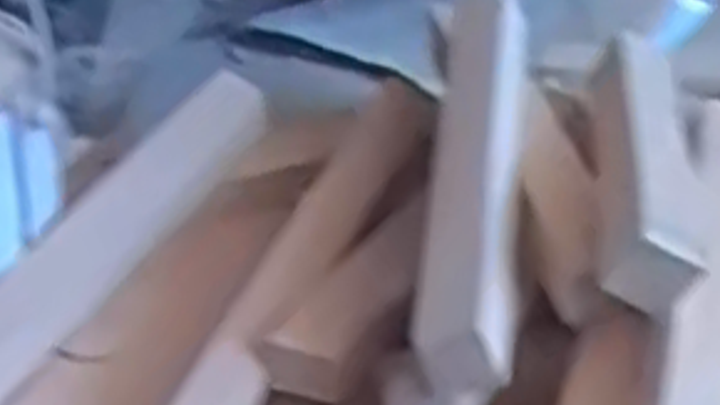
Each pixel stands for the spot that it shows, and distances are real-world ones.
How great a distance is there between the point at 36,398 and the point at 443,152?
0.322m

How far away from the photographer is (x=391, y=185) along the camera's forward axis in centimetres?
100.5

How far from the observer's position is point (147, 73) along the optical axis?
3.887 feet

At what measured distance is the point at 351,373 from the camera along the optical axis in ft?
3.039

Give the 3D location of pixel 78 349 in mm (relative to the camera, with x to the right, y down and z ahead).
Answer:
(-195, 101, 1003)

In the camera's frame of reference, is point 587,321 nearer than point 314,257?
Yes

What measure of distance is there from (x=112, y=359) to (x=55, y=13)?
0.812 feet

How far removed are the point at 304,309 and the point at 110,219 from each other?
0.604ft

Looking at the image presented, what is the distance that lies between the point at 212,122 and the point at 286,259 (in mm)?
143

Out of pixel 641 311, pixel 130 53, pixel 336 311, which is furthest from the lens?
pixel 130 53

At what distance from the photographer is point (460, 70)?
98.3 cm

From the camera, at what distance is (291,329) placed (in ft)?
3.026

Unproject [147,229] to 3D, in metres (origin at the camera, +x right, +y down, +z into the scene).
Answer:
(-0.154, 0.019, 1.059)

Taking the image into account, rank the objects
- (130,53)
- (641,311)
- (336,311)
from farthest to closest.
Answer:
(130,53), (336,311), (641,311)

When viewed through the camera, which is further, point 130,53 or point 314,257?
point 130,53

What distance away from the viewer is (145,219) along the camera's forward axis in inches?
41.66

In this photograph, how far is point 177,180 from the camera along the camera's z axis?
1.055m

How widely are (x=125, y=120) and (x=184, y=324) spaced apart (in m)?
0.247

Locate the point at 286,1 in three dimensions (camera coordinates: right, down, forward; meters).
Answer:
(-0.063, -0.171, 1.268)

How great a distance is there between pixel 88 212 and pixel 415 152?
23.4 centimetres

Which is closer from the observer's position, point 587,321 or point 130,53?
point 587,321

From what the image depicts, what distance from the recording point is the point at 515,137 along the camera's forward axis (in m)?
0.939

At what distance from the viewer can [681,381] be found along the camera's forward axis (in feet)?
2.586
